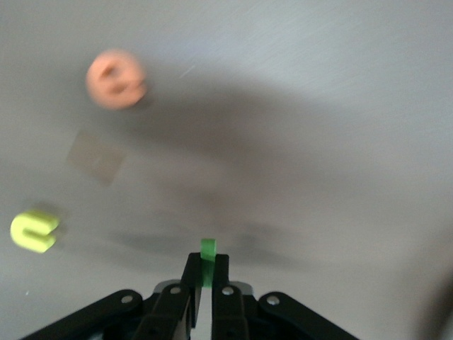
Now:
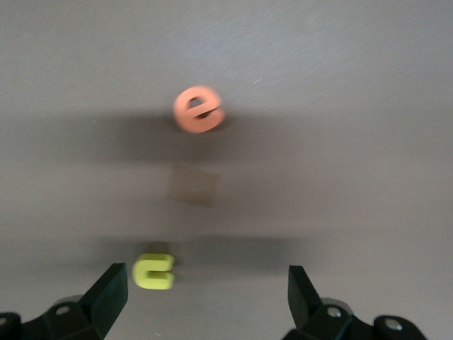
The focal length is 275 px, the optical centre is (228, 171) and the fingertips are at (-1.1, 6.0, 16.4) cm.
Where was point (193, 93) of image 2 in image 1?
[111, 63]
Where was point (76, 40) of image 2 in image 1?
out of view
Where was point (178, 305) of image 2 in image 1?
[53, 270]
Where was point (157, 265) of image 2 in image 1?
[38, 226]
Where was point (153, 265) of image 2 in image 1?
[34, 225]
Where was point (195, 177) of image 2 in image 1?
[98, 151]
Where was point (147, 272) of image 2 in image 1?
[25, 230]
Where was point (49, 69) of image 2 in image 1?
out of view
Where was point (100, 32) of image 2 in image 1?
out of view
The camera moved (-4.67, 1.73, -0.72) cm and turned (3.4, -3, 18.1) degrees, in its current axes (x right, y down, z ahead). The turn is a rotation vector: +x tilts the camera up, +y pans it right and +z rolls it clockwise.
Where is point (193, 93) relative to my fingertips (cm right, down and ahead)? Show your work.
Match in image 1: (111, 63)
Lens distortion: small
Without the rotation = (111, 63) rotated by (-3.4, 3, -18.1) degrees = (105, 121)
Shift in x = 105 - 193 = -88 px
Pixels from centre = 105 - 228 = -123 px
Depth = (focal length * move right - pixels from centre * move ahead) / shift = (275 * (-4.67) - (-123) * (-0.72)) / (-88) = (-1284.25 - 88.56) / (-88) = -1372.81 / (-88) = 15.6 cm
Right of the camera = (x - centre x) * depth / focal length = (193 - 228) * 15.6 / 275 = -2.0 cm
Down from the camera = (y - centre y) * depth / focal length = (93 - 171) * 15.6 / 275 = -4.4 cm
From the fingertips = (right, down, depth) - fingertips = (-2.0, -4.4, 15.6) - (-1.1, 6.0, 16.4) = (-0.9, -10.4, -0.8) cm
Between the fingers? no
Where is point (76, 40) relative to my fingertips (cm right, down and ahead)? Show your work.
Match in image 1: out of view, so can't triangulate
Estimated depth ≈ 15.2 cm
Right of the camera = (x - centre x) * depth / focal length = (76 - 228) * 15.2 / 275 = -8.4 cm
Down from the camera = (y - centre y) * depth / focal length = (40 - 171) * 15.2 / 275 = -7.2 cm
From the fingertips = (right, down, depth) - fingertips = (-8.4, -7.2, 15.2) - (-1.1, 6.0, 16.4) = (-7.3, -13.2, -1.2) cm
Between the fingers? no
